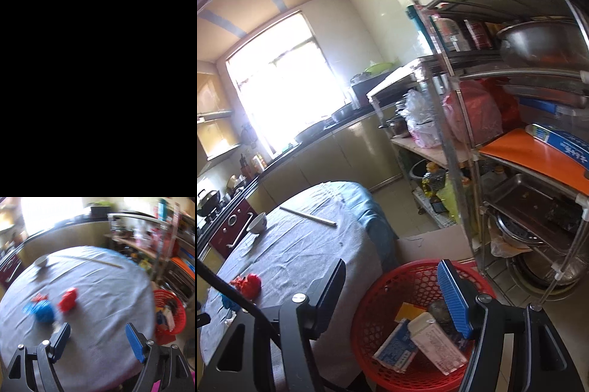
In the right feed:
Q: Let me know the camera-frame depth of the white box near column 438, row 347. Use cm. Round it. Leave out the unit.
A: 21
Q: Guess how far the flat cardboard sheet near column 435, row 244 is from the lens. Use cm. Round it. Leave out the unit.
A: 50
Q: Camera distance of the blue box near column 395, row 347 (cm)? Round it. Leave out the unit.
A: 22
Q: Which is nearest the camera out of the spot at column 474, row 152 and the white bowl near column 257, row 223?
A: spot at column 474, row 152
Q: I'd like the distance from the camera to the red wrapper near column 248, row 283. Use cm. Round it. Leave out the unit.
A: 32
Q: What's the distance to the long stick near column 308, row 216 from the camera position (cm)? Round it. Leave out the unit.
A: 55
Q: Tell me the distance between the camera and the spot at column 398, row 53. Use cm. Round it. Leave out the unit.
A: 137
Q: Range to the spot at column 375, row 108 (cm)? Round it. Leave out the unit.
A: 98
